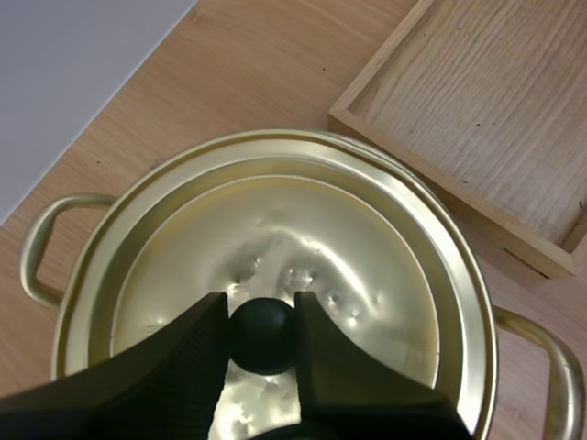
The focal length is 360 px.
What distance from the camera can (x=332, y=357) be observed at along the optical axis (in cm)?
7.4

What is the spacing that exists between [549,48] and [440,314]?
19.6cm

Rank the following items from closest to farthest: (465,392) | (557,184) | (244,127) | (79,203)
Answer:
(465,392) < (79,203) < (557,184) < (244,127)

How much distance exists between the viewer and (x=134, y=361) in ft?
0.245

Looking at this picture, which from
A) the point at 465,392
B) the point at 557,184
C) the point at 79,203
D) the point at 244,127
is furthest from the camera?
the point at 244,127

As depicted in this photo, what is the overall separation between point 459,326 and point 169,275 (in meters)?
0.117

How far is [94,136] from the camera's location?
25.8cm

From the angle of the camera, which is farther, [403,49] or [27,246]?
[403,49]

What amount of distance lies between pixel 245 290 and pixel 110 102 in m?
0.204

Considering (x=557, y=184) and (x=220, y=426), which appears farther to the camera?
(x=557, y=184)

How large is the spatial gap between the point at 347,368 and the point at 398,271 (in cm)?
7.9

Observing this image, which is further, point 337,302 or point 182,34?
point 182,34

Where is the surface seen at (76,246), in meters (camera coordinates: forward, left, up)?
(0.242, 0.153, -0.020)

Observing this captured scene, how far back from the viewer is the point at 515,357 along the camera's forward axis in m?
0.197

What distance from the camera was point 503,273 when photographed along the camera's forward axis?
0.207m

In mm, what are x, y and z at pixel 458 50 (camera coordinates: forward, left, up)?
(230, -103, 109)

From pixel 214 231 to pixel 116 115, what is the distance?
0.554ft

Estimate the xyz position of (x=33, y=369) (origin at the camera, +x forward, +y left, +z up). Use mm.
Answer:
(227, 172, -98)

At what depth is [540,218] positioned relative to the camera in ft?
0.663

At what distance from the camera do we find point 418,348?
5.37 inches

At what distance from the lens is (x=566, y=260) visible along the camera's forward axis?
182mm

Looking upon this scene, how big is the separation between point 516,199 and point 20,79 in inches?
14.43

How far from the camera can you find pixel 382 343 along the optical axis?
135 mm
